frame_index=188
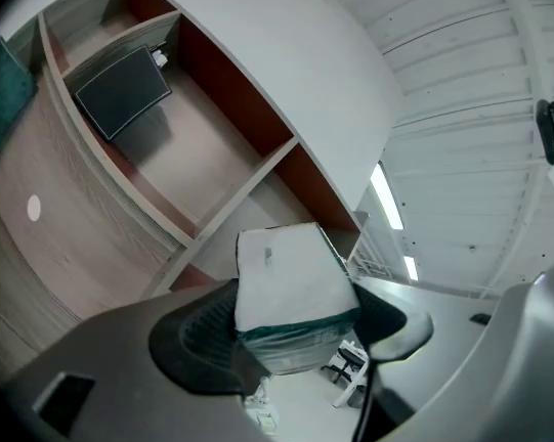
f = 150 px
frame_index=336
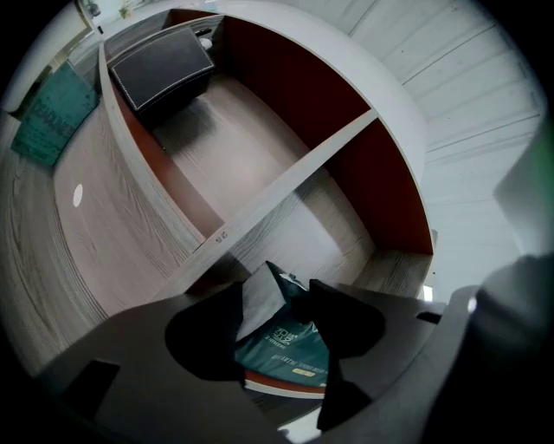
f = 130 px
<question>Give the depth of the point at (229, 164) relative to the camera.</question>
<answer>Its depth is about 18.8cm.</answer>
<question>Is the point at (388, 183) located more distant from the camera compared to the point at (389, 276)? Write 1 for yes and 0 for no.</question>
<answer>0</answer>
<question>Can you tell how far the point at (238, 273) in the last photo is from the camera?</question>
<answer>The depth is 18.2cm.</answer>
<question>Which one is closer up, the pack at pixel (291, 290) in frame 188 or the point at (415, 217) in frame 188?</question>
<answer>The pack at pixel (291, 290) in frame 188 is nearer.</answer>
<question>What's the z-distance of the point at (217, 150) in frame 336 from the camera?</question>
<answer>18.4cm.</answer>
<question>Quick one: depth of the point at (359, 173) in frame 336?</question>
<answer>About 17.9cm from the camera.</answer>
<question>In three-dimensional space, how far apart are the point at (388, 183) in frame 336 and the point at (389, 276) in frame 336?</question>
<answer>Just about 16.6cm.</answer>
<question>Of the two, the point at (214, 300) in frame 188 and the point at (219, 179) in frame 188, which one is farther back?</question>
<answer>It would be the point at (219, 179) in frame 188.</answer>
